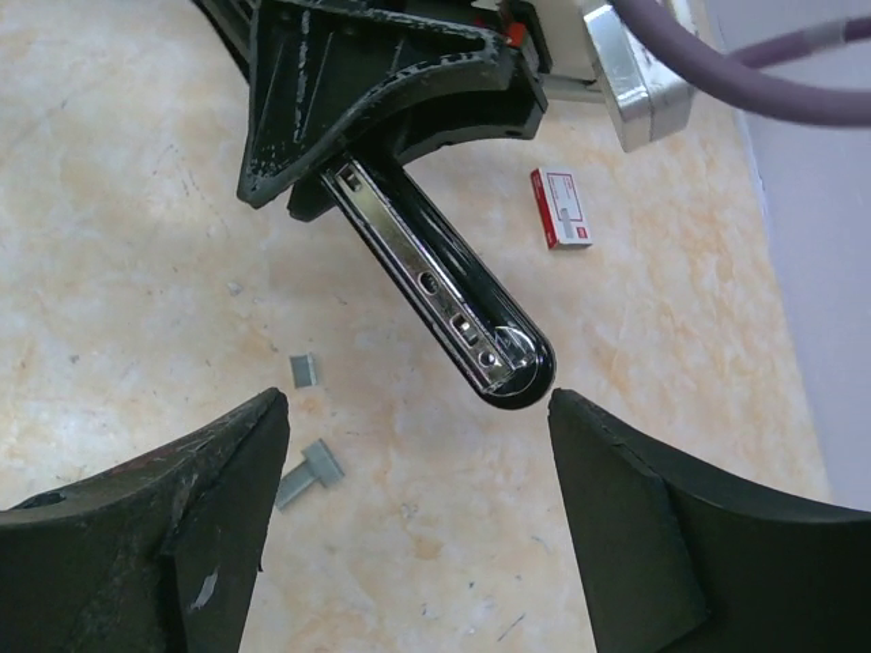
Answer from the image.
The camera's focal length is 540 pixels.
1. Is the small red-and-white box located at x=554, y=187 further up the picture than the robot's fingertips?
yes
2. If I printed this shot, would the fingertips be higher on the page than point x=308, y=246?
no
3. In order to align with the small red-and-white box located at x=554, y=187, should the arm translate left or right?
right
